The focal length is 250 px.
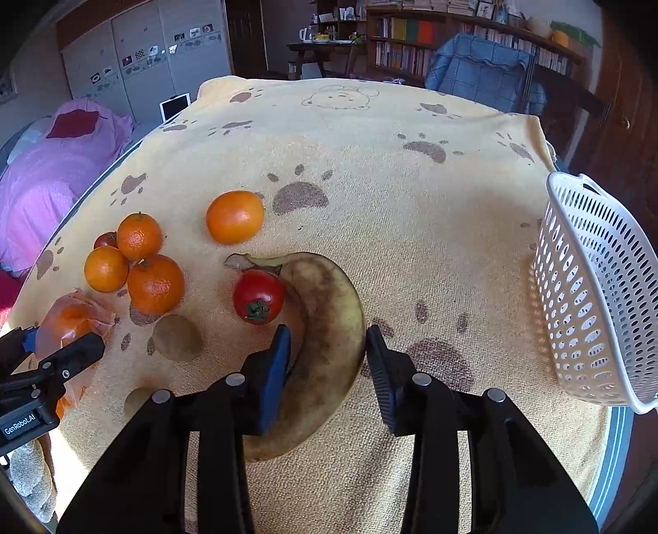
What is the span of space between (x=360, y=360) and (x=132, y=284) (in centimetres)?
13.9

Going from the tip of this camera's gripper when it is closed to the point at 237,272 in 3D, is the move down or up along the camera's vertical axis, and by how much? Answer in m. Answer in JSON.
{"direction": "up", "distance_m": 0.035}

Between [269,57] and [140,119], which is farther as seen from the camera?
[269,57]

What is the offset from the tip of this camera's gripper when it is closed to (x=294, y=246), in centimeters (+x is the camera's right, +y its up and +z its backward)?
(-2.2, 5.2, -4.1)

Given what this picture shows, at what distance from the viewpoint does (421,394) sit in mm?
70

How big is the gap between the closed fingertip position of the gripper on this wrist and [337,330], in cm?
2.2

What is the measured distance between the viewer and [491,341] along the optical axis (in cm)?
12.5

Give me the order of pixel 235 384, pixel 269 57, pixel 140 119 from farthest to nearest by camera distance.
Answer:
pixel 269 57, pixel 140 119, pixel 235 384

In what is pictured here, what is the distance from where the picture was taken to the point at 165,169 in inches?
9.56

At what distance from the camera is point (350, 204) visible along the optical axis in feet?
0.624

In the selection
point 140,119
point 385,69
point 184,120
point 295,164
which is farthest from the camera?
point 140,119

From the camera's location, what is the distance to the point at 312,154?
227 millimetres

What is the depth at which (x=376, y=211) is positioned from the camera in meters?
0.185

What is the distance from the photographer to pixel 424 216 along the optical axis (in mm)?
180

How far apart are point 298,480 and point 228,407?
6.8 cm

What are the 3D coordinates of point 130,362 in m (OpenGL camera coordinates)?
(-0.130, -0.062, -0.123)

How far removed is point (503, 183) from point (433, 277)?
0.504 ft

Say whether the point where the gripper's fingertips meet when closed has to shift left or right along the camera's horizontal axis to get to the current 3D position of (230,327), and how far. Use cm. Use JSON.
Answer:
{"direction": "left", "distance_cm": 5.7}

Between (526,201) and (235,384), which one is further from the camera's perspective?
(526,201)

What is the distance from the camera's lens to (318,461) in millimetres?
96

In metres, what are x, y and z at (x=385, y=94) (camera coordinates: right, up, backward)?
(0.095, 0.281, -0.327)

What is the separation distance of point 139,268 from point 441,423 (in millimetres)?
167

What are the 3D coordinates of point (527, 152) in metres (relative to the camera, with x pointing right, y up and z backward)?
(0.286, 0.166, -0.244)

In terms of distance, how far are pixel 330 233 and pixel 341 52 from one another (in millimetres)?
2178

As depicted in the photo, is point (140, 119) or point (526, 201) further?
point (140, 119)

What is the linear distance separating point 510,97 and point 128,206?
1334 mm

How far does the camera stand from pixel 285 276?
5.45 inches
